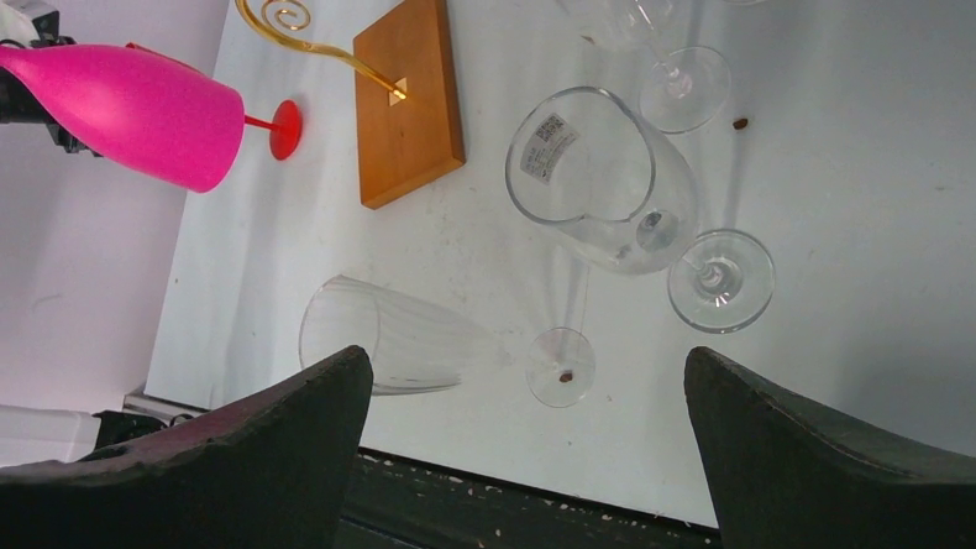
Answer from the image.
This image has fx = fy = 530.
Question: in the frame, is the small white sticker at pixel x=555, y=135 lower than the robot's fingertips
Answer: No.

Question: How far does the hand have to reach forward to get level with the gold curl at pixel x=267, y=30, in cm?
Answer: Estimated 37.1 cm.

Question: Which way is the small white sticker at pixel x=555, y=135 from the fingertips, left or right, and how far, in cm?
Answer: Probably 1.0 cm to the right.

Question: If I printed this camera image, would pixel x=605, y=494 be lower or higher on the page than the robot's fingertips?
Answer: In the camera image, pixel x=605, y=494 appears lower than the robot's fingertips.

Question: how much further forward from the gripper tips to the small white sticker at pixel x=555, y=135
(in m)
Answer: Looks like 0.085 m.

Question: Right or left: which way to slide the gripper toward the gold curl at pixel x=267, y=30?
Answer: Left, no doubt.

